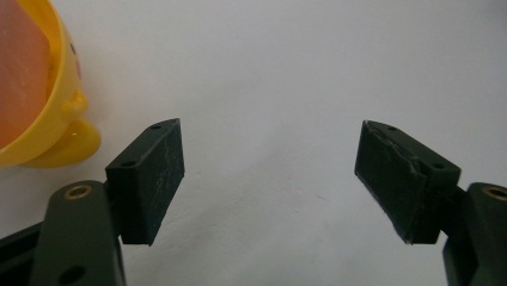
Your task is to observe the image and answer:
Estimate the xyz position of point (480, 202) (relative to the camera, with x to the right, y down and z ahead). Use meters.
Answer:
(0.057, 0.015, 0.065)

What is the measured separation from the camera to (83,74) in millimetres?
187

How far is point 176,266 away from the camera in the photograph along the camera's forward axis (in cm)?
13.2

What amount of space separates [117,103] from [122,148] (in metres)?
0.04

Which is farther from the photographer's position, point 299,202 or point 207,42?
point 207,42

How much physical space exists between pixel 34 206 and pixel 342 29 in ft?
0.92

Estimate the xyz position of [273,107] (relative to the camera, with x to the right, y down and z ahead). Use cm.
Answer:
(1.4, -2.6, 19.3)

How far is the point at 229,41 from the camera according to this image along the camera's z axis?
225 millimetres

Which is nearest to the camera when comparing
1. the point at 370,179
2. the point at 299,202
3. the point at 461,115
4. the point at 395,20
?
the point at 370,179

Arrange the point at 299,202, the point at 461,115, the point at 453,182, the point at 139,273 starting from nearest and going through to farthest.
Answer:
the point at 453,182 < the point at 139,273 < the point at 299,202 < the point at 461,115

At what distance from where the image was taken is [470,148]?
0.20m

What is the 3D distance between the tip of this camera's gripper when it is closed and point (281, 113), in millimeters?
87

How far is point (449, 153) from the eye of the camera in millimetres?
193

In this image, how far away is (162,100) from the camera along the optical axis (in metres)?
0.18

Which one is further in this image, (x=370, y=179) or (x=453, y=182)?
(x=370, y=179)

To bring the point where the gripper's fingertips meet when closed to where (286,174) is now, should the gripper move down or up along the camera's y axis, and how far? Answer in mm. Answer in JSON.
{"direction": "down", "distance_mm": 25}

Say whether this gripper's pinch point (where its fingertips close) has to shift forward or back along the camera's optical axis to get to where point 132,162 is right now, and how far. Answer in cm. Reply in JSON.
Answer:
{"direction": "back", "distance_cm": 3.2}

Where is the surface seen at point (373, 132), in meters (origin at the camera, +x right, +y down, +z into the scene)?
(0.046, -0.004, 0.098)

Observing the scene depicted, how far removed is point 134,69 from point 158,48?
0.096 ft

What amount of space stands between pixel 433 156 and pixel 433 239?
0.03 meters

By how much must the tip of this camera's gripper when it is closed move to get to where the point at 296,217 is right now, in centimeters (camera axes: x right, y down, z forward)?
(2.0, 4.9, 4.6)

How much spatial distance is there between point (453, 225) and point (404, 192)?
0.048 feet

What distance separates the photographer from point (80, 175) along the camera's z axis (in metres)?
0.15

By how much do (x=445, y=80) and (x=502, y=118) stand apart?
54mm

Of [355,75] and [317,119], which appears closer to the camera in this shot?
[317,119]

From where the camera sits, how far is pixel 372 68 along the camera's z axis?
9.10 inches

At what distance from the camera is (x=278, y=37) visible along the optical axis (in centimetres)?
23.7
